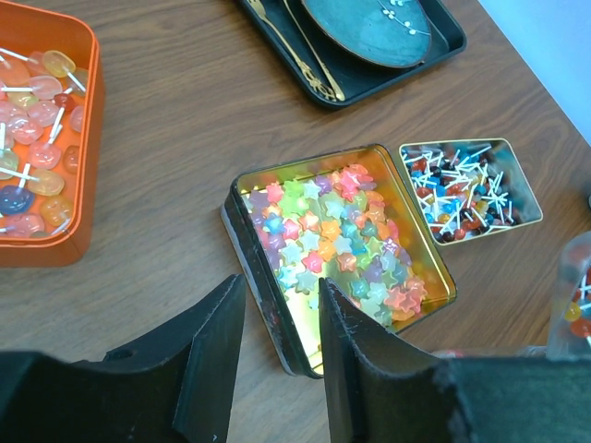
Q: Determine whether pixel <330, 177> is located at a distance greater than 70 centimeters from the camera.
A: no
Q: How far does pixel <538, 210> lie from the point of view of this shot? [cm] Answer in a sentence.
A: Pixel <538, 210> has a depth from the camera of 43.6 centimeters.
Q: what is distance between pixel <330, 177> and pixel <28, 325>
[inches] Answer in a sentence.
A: Between pixel <330, 177> and pixel <28, 325>, the distance is 11.1 inches.
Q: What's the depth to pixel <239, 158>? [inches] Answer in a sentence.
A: The z-distance from the camera to pixel <239, 158> is 14.0 inches.
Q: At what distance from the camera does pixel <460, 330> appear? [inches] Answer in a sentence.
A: Measured from the camera, pixel <460, 330> is 15.3 inches away.
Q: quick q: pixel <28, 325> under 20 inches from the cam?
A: yes
